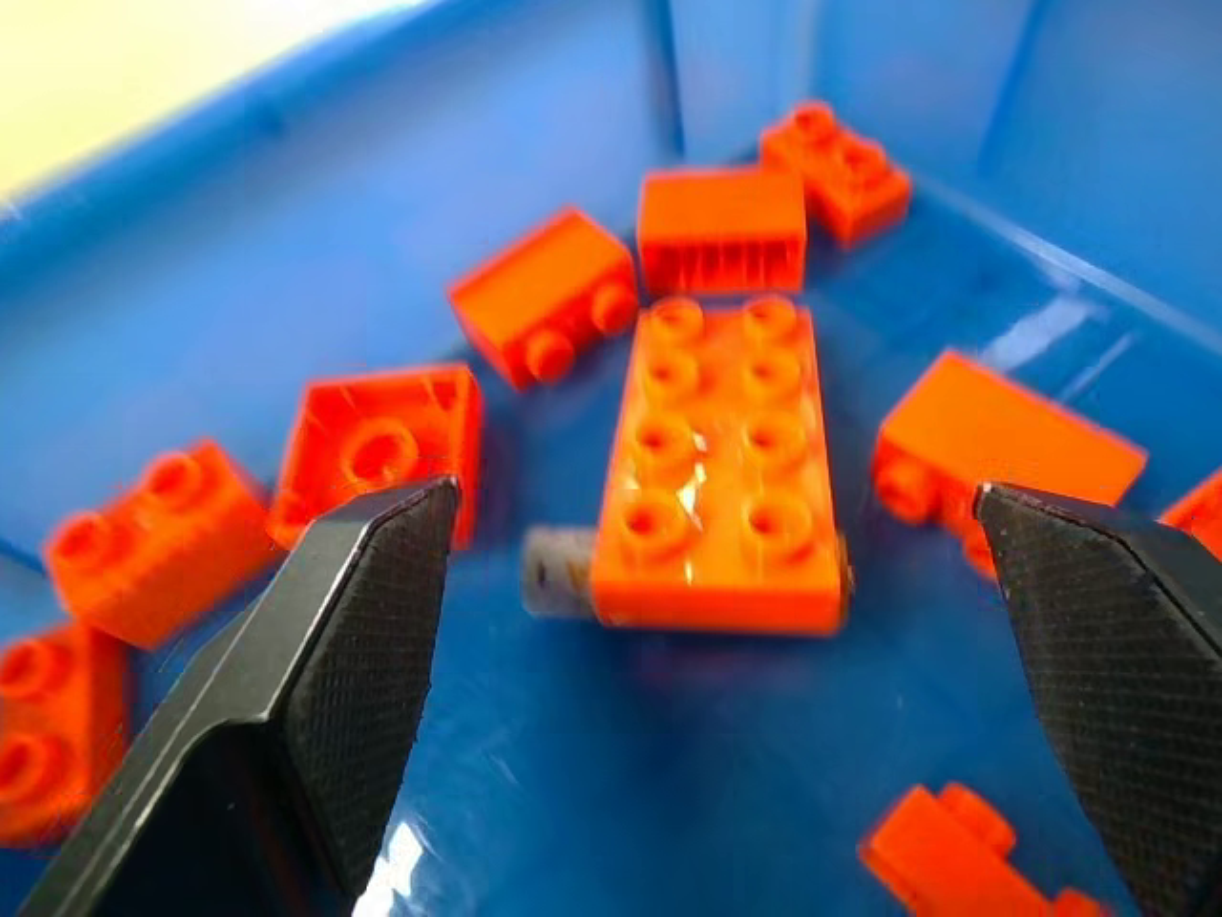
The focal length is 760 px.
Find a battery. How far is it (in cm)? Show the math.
Pixel: (554, 574)
Endpoints: (558, 528), (558, 618)
Span in pixels = 618 − 528 = 90 px
True span ≈ 1.4 cm
Distance from the camera = focal length × true span / span in pixels = 760 × 1.4 / 90 = 11.8 cm
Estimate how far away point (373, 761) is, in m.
0.072
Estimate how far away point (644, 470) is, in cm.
11.1
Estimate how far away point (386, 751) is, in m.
0.075
